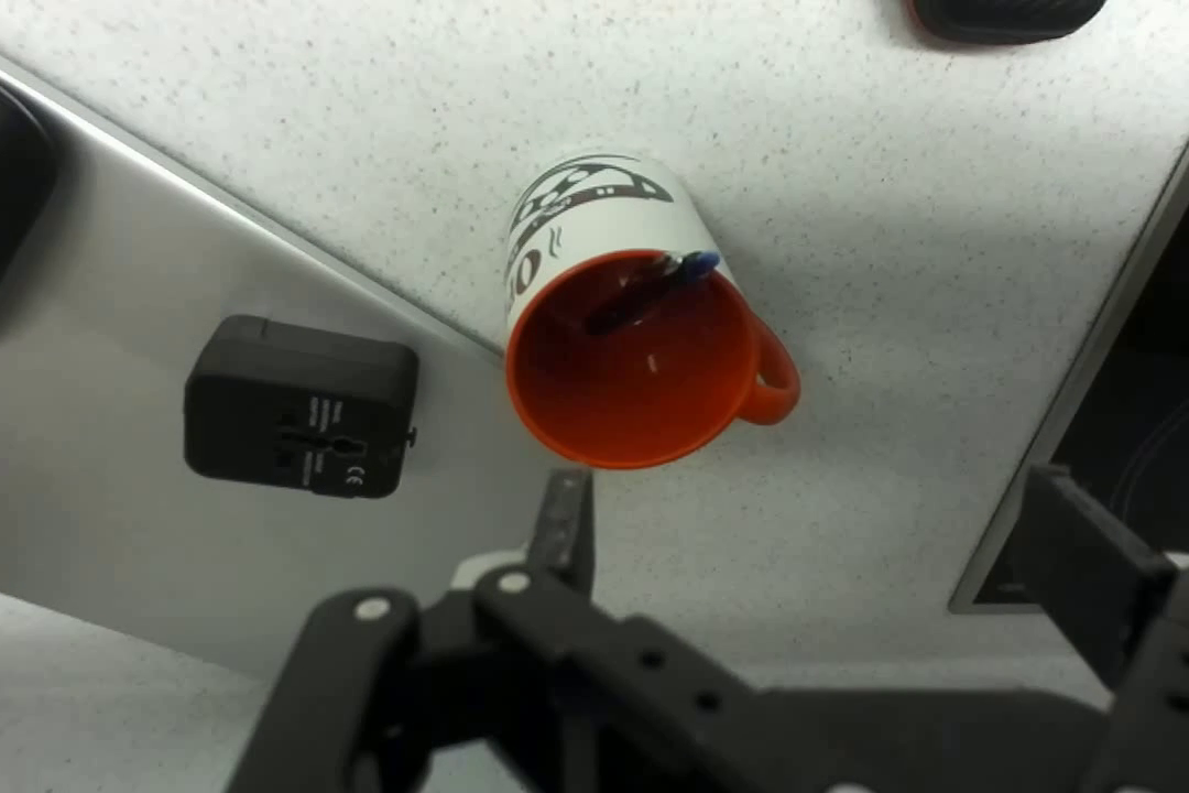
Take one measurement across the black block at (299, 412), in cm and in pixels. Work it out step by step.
Physical span: about 6.1 cm
Edge pixels: (288, 488), (313, 328)
Span in pixels = sqrt((313 - 288)^2 + (488 - 328)^2) = 162 px
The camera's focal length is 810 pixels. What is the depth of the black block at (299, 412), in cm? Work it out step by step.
Depth = focal length * physical span / span in pixels = 810 * 6.1 / 162 = 30.5 cm
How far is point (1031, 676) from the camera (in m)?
0.573
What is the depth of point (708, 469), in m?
0.415
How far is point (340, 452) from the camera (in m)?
0.300
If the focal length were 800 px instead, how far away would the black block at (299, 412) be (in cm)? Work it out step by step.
Depth = focal length * physical span / span in pixels = 800 * 6.1 / 162 = 30.1 cm
